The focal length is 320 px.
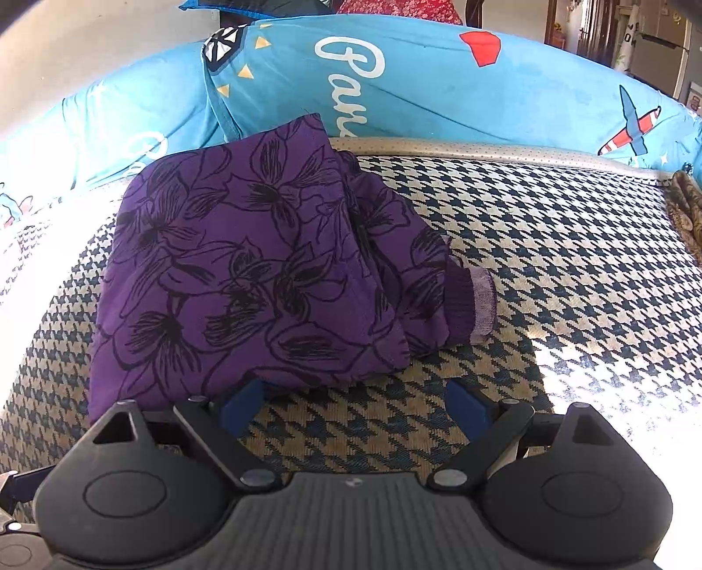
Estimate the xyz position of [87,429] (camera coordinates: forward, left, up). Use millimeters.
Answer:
(172, 201, -95)

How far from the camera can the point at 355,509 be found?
48mm

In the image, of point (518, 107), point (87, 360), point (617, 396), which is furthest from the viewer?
point (518, 107)

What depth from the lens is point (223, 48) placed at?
0.925 ft

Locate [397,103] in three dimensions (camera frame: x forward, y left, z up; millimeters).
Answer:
(340, -54, 243)

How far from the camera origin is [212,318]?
0.18 meters

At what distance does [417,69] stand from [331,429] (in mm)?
389

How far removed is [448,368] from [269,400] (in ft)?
0.38

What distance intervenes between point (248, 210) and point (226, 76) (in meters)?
0.23

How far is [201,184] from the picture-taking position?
0.24 m

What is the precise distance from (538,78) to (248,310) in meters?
0.46

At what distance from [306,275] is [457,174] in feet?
0.72

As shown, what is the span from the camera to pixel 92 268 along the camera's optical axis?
269 mm

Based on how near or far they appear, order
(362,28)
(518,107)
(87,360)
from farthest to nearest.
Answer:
(518,107) → (362,28) → (87,360)

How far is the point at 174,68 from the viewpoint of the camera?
286 mm

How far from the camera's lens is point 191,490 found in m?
0.05

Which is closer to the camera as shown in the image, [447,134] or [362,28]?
[362,28]

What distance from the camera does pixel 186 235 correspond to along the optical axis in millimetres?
220

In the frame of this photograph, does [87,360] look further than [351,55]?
No

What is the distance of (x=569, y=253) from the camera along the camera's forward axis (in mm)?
254

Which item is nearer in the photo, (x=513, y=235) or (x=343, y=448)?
(x=343, y=448)

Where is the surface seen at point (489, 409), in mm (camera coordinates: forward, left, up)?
(90, -42, -32)

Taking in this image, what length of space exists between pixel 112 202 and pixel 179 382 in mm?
349
